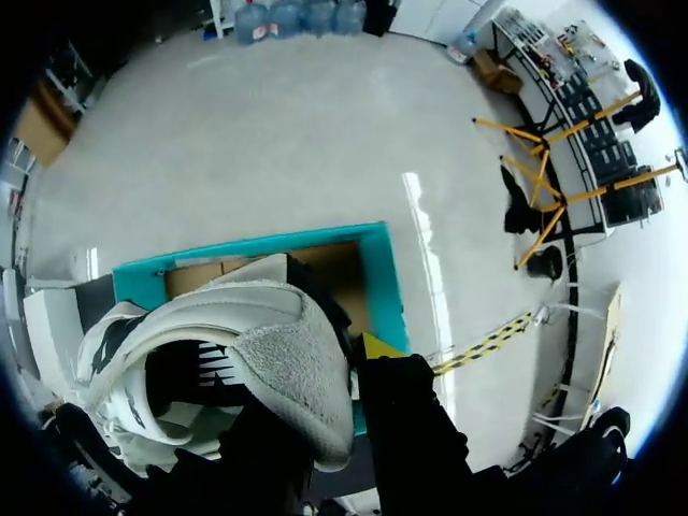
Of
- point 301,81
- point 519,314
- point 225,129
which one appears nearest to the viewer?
point 225,129

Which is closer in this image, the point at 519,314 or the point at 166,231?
the point at 166,231

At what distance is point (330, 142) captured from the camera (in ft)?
4.099

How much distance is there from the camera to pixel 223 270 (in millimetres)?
373

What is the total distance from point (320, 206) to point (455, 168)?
3.240ft

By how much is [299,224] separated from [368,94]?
3.532ft

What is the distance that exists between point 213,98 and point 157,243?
3.536ft

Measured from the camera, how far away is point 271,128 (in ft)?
3.923

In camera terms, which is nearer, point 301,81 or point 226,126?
point 226,126

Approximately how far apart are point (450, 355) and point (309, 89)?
6.627 feet

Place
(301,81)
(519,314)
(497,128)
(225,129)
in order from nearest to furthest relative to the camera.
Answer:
(225,129) → (301,81) → (519,314) → (497,128)

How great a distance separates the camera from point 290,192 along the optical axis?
118.4cm

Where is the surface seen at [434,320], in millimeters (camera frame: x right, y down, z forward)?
(538, 407, 1263)

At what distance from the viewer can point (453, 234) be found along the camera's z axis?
1.337 metres

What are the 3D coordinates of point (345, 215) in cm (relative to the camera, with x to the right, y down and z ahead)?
(-0.2, -20.6, 122.5)

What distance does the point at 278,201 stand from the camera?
3.837 feet

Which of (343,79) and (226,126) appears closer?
(226,126)

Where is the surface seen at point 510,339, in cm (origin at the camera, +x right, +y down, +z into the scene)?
(129.9, 67.7, 136.2)

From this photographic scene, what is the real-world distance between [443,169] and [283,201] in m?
1.059

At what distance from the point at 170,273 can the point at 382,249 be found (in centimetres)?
39.7

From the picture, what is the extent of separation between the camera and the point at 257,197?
45.31 inches

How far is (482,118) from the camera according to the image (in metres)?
1.522

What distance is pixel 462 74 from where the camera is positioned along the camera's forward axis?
61.55 inches
